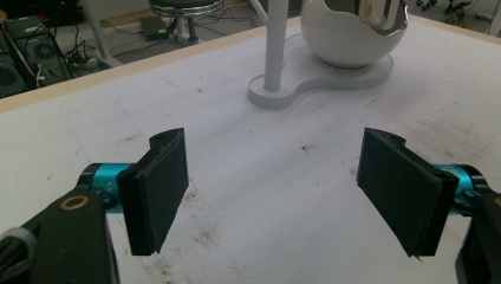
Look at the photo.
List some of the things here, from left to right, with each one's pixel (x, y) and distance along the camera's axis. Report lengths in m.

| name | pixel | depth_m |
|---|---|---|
| black computer tower | [15, 78] | 1.085 |
| black computer tower | [36, 43] | 1.214 |
| white stand | [104, 56] | 1.565 |
| black box | [154, 28] | 1.981 |
| white stand | [291, 69] | 0.348 |
| white ceramic bowl | [340, 39] | 0.304 |

